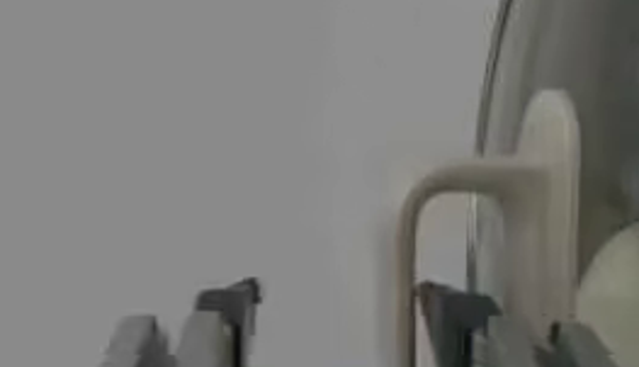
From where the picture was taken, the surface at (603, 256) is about 28.6 centimetres away.
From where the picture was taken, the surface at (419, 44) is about 51.9 centimetres away.
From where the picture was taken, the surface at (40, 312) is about 52.2 centimetres away.
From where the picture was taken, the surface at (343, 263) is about 53.6 centimetres away.
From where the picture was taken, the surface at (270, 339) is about 53.4 centimetres away.
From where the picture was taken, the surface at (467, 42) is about 51.8 centimetres away.
